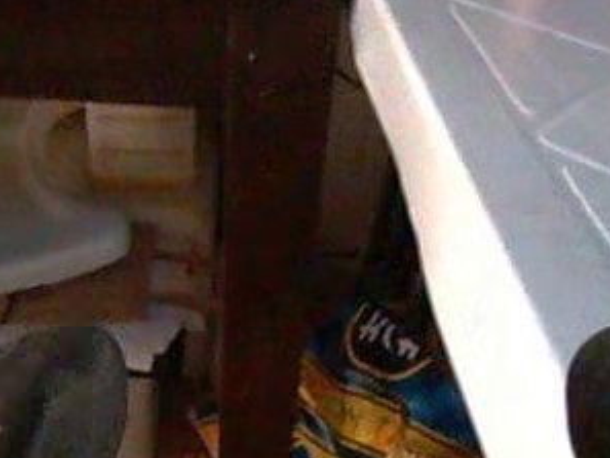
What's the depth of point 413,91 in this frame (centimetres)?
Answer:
I'd say 32.2 cm.
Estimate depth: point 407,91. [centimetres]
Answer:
Approximately 33.2 cm.
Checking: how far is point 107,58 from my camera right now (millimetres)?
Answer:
Depth: 488 mm.
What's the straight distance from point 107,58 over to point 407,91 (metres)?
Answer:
About 0.222 m apart.
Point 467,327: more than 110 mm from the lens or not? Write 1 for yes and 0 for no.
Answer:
1
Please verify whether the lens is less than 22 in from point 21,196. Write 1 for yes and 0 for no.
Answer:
0
